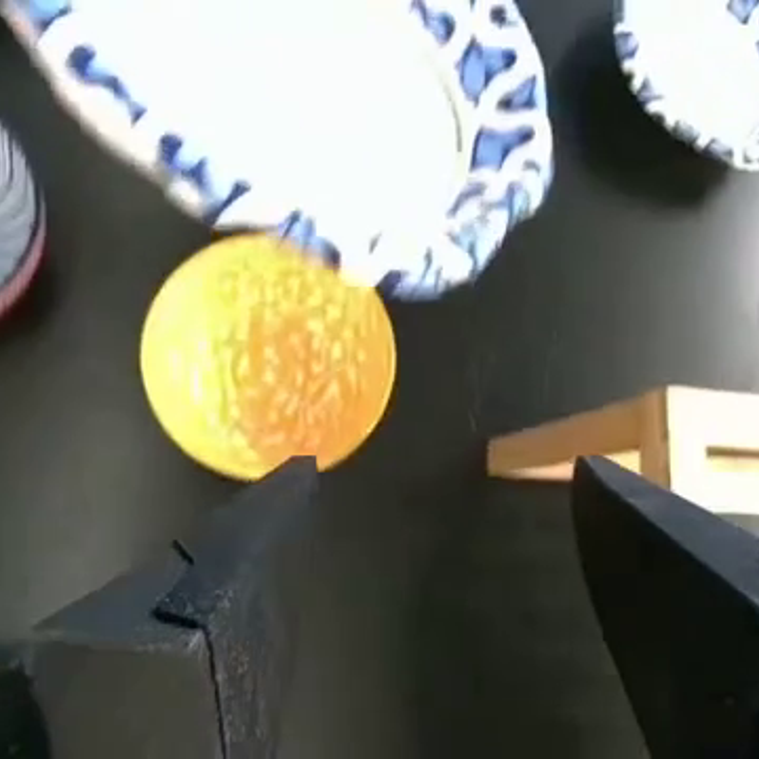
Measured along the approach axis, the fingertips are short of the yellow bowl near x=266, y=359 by 25.8cm.
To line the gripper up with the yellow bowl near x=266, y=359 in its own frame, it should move 8.4cm left and 6.6cm down.
